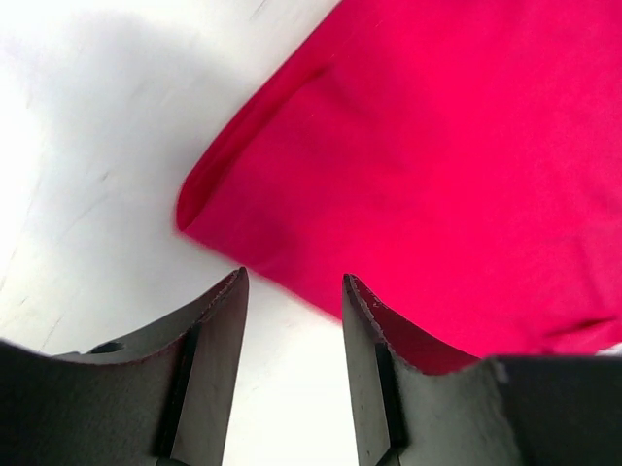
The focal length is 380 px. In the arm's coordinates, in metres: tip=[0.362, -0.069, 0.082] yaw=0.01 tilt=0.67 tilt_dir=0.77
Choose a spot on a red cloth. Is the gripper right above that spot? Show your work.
Red cloth: pixel (431, 152)
Where the gripper would land: (233, 218)
Gap right in the picture ≈ 0.135 m
Gap up in the picture ≈ 0.023 m
Picture right, in the arm's axes = (cos(yaw), sin(yaw)) = (cos(0.01), sin(0.01)) = (1.000, 0.010)
Picture up, in the arm's axes = (-sin(yaw), cos(yaw)) = (-0.010, 1.000)
Move = gap right × picture right + gap up × picture up = 0.135 × (1.000, 0.010) + 0.023 × (-0.010, 1.000) = (0.135, 0.024) m
Target = tip + move = (0.362, -0.069) + (0.135, 0.024) = (0.497, -0.045) m
Length of the move = √(0.135² + 0.024²) = 0.137 m
Lined up (within 0.02 m)? 0.137 ≥ 0.02, so no
